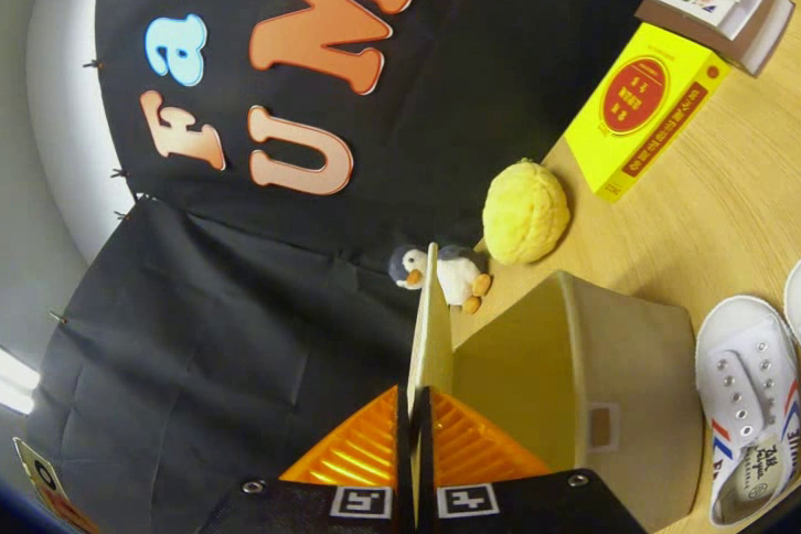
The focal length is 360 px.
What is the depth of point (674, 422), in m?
0.169
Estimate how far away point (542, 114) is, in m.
0.671
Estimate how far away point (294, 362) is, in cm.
99.6
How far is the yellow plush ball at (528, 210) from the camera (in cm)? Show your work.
True size ~ 12.9 cm
Edges: (482, 216), (567, 206)
Size in the image = sqrt((567 - 482)**2 + (216 - 206)**2) = 86 px
Distance = focal length * true size / size in the image = 360 * 12.9 / 86 = 54.0 cm
